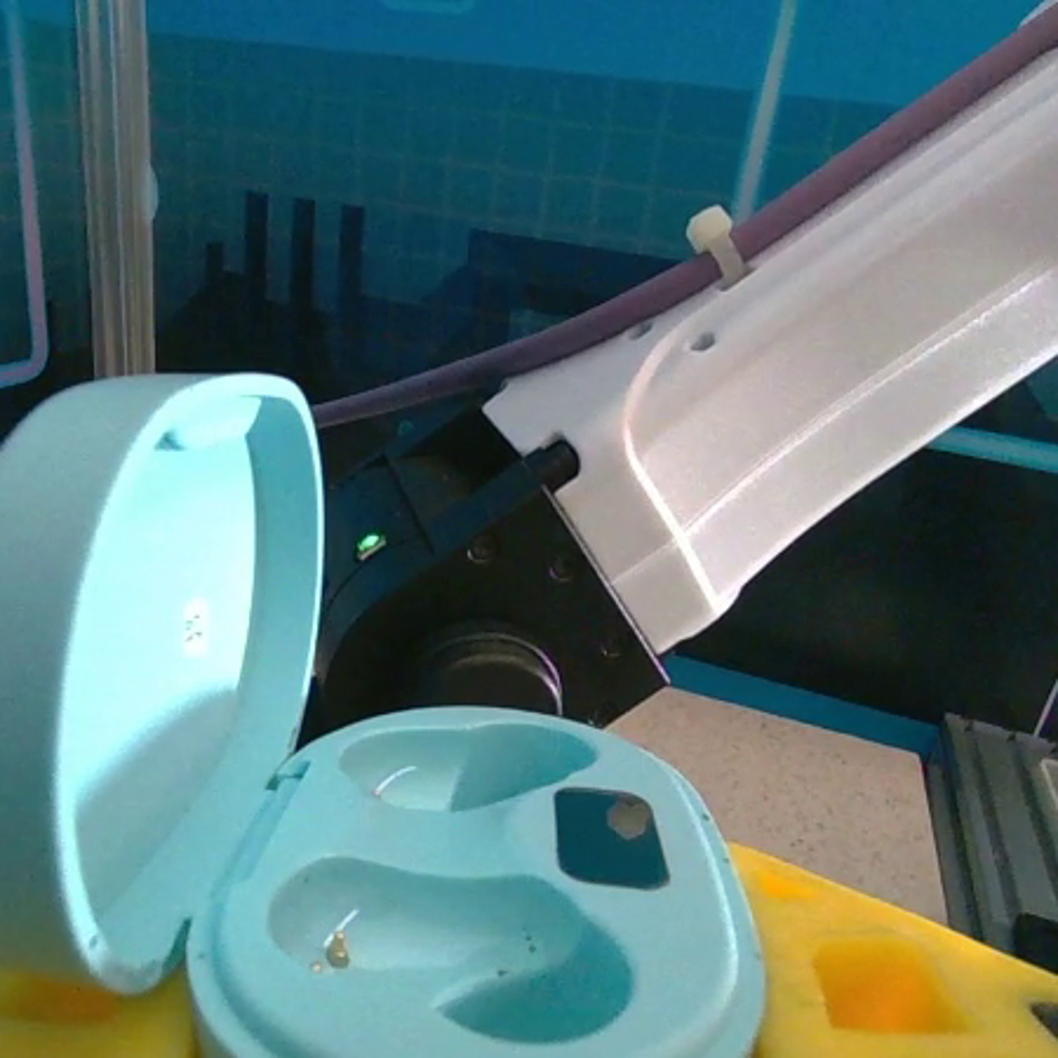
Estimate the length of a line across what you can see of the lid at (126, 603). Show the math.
Physical span ≈ 3.8 cm
Endpoints: (73, 977), (159, 376)
Span in pixels = sqrt((159 - 73)^2 + (977 - 376)^2) = 607 px
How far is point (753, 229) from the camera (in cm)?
18.8
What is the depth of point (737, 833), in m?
0.541
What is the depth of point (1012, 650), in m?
0.653
